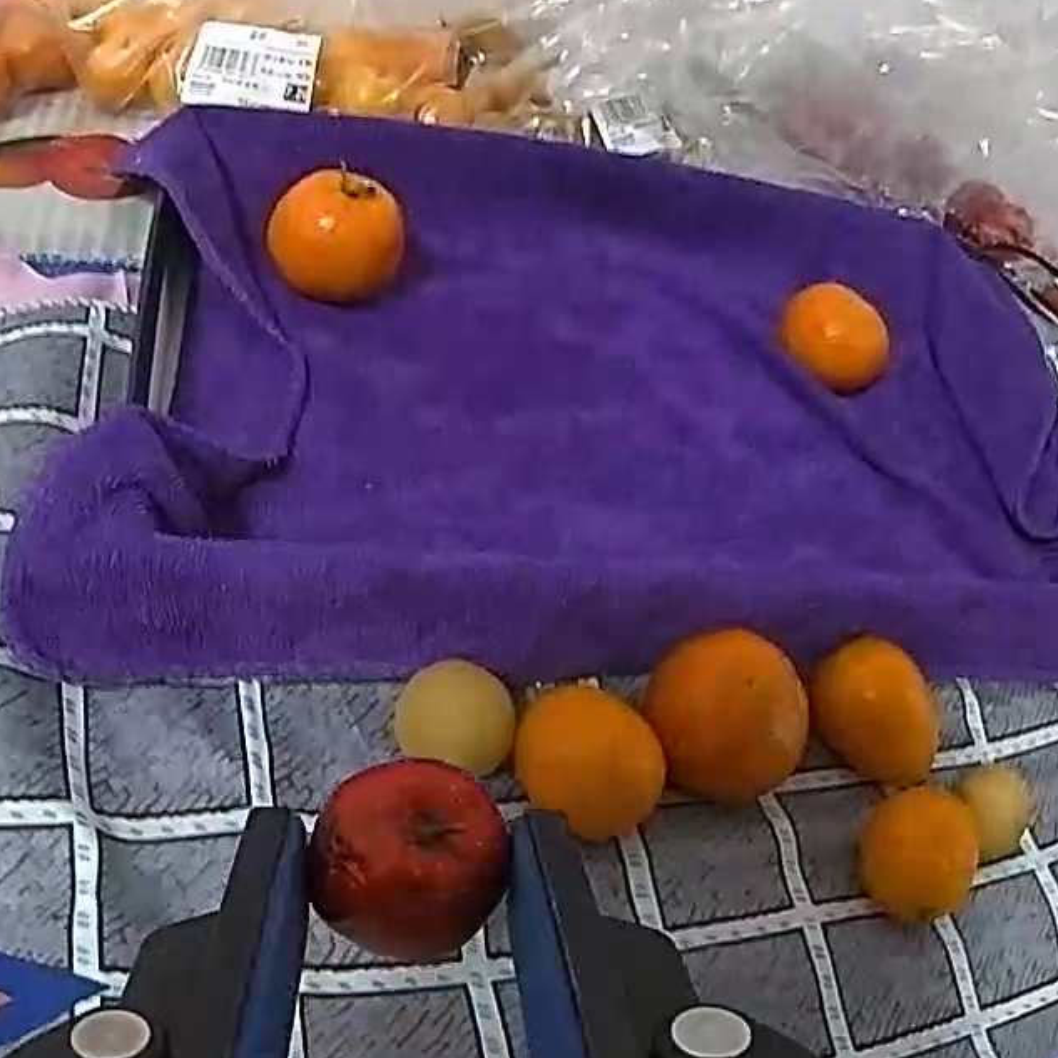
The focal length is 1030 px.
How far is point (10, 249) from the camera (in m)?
0.322
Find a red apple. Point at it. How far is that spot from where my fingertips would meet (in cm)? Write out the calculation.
Where the fingertips would meet: at (400, 848), depth ≈ 13.1 cm
Red apple: at (408, 859), depth ≈ 10.9 cm
Ahead = object depth - fingertip depth = 10.9 - 13.1 = -2.2 cm
Right of the fingertips ≈ 0.1 cm
Down from the fingertips ≈ -0.5 cm
Straight-line distance = sqrt(ahead^2 + right^2 + down^2) = sqrt((-2.2)^2 + 0.1^2 + (-0.5)^2) = 2.3 cm
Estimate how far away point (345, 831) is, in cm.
11.2
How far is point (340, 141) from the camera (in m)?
0.343
